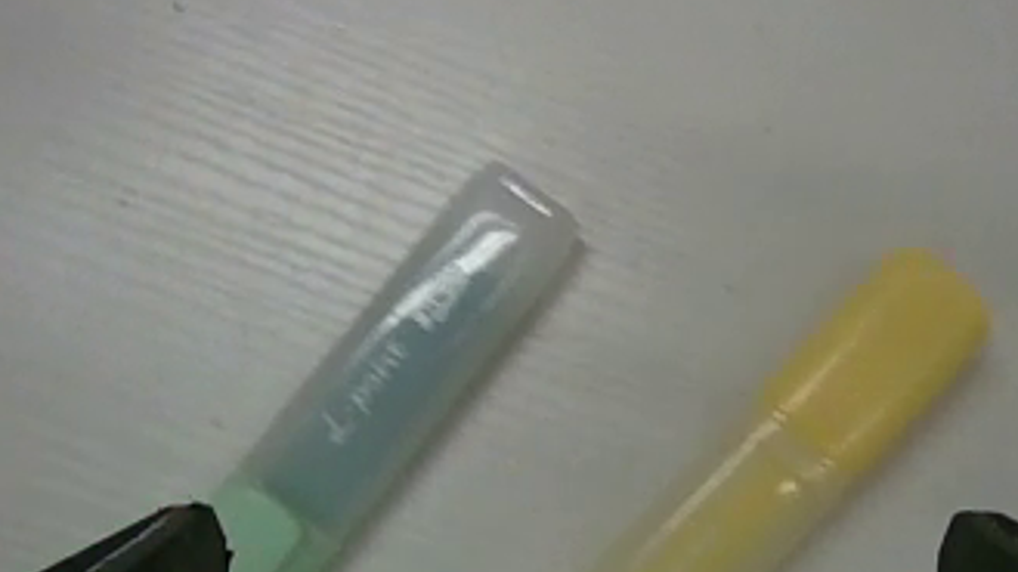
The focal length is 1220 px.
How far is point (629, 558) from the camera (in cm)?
21.1
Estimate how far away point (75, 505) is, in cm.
22.5
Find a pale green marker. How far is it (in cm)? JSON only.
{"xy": [499, 245], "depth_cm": 21.9}
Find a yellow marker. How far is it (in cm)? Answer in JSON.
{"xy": [911, 326], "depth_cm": 21.1}
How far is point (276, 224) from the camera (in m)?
0.233
